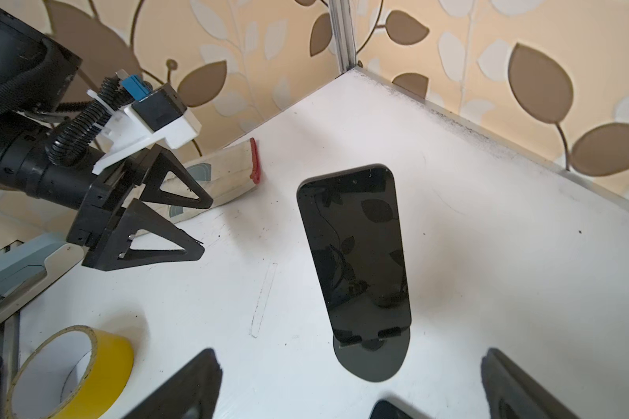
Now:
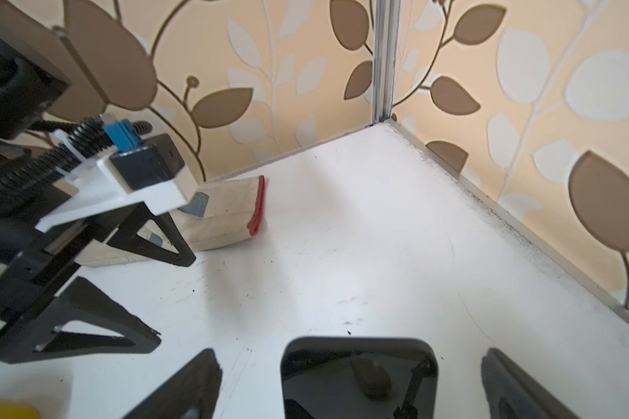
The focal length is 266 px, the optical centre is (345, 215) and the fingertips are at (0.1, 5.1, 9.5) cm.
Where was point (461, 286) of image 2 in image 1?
[434, 183]
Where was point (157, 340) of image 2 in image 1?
[201, 248]
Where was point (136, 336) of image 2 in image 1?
[185, 243]
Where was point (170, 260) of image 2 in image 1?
[192, 204]
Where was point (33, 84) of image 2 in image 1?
[59, 60]
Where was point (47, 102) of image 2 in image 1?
[70, 77]
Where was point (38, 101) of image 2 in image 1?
[65, 76]
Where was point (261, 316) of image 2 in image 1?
[279, 239]
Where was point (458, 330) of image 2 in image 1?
[435, 214]
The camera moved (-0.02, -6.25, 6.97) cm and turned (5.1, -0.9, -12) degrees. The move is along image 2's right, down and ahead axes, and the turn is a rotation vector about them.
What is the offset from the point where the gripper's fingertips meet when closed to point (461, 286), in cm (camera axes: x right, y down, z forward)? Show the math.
Match in image 1: (434, 183)
Lens distortion: small, but non-square pixels can throw off triangulation
Depth ≈ 32.2 cm
Right of the camera ≈ 14.1 cm
Down from the camera ≈ 8.1 cm
Offset = (right, down, depth) - fingertips = (14.1, 8.1, 32.2) - (0.1, 5.1, 9.5) = (14.0, 3.0, 22.7) cm
Is that point where the fingertips would close? no
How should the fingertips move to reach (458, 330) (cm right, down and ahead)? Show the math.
Match in image 1: (435, 214)
Lens distortion: small, but non-square pixels can throw off triangulation
Depth ≈ 29.0 cm
Right of the camera ≈ 12.4 cm
Down from the camera ≈ 11.7 cm
Offset = (right, down, depth) - fingertips = (12.4, 11.7, 29.0) - (0.1, 5.1, 9.5) = (12.3, 6.6, 19.5) cm
Is that point where the fingertips would close? no
